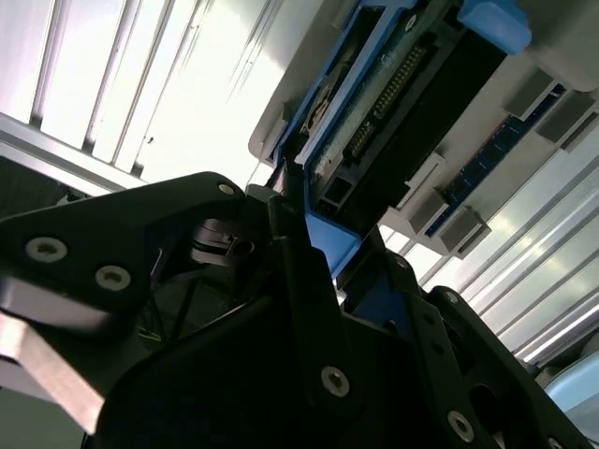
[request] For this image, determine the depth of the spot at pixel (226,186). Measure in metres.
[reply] 0.108 metres
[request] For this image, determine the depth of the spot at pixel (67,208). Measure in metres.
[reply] 0.075 metres
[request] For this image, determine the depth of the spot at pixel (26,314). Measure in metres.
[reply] 0.061 metres
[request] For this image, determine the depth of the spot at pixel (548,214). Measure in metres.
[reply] 0.326 metres
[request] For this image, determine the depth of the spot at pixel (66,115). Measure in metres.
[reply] 0.280 metres
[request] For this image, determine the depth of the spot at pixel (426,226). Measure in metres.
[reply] 0.295 metres
